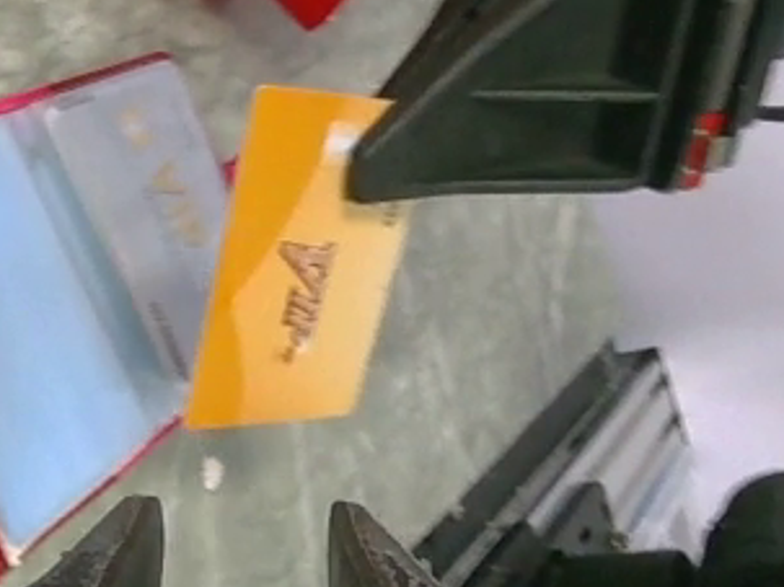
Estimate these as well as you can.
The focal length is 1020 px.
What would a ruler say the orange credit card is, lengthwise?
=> 83mm
